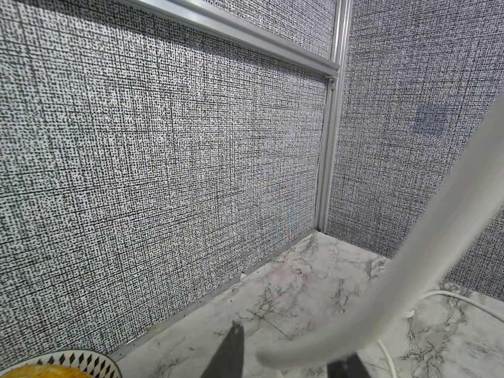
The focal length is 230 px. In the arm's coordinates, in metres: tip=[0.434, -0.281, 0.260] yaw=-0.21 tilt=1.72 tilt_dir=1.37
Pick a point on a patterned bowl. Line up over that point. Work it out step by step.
Patterned bowl: pixel (90, 359)
Where the gripper would land: below the image
Error right in the image ≈ -0.241 m
Error up in the image ≈ 0.156 m
Image right, in the arm's axes = (cos(yaw), sin(yaw)) = (cos(-0.21), sin(-0.21)) = (0.978, -0.208)
Image up, in the arm's axes = (-sin(yaw), cos(yaw)) = (0.208, 0.978)
Move = error right · image right + error up · image up = -0.241 · (0.978, -0.208) + 0.156 · (0.208, 0.978) = (-0.203, 0.203) m
New position = tip + move = (0.434, -0.281) + (-0.203, 0.203) = (0.231, -0.078) m
Distance to move = √((-0.203)² + 0.203²) = 0.287 m
Lined up to begin with (within 0.02 m)? 0.287 ≥ 0.02, so no
